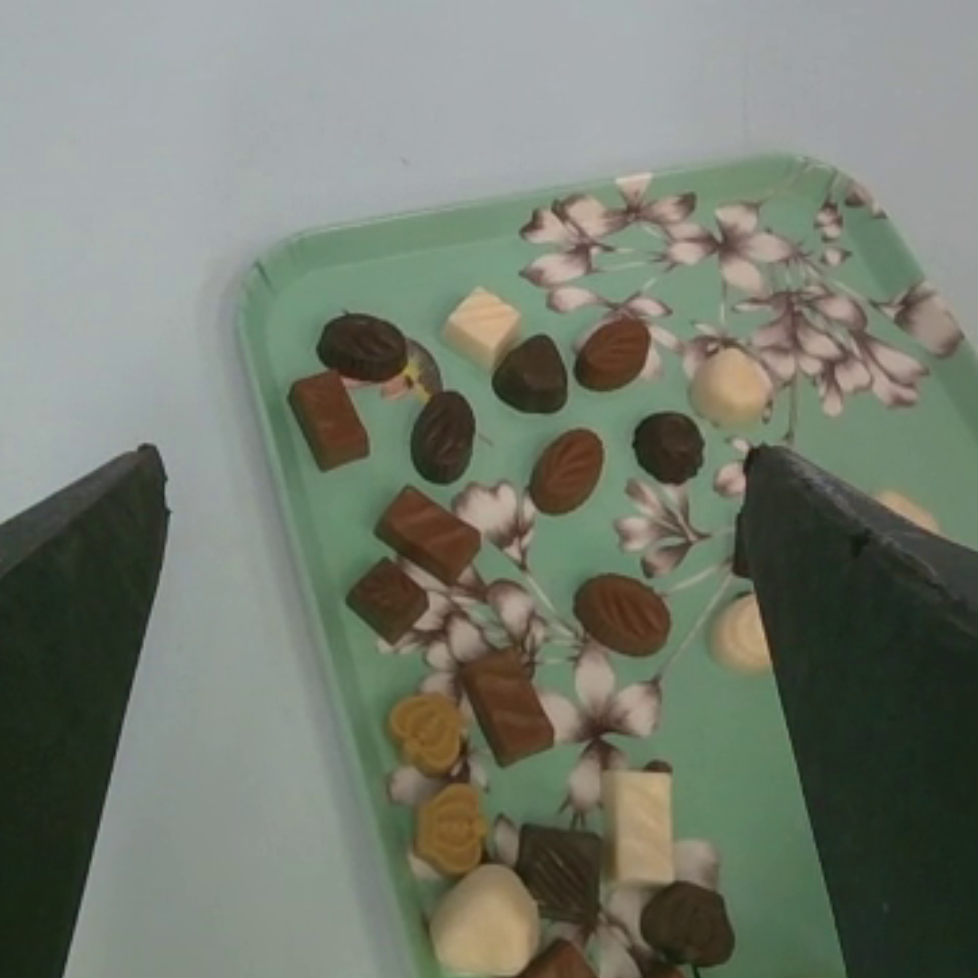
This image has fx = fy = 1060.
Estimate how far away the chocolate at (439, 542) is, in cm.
38.2
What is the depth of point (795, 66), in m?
0.58
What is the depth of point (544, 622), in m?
0.38
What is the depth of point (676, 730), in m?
0.37
